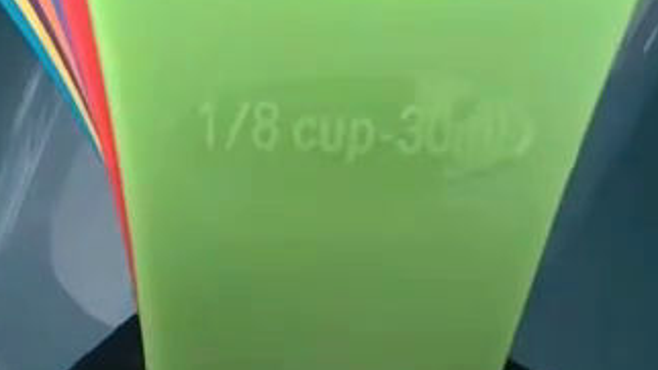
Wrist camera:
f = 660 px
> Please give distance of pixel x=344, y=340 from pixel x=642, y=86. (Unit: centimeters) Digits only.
15.2
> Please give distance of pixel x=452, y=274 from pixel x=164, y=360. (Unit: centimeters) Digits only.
2.9
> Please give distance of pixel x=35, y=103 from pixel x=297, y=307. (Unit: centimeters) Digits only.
14.9
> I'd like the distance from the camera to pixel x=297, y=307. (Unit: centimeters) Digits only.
6.3
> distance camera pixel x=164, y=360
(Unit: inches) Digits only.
2.5
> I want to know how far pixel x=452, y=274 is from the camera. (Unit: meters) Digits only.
0.063
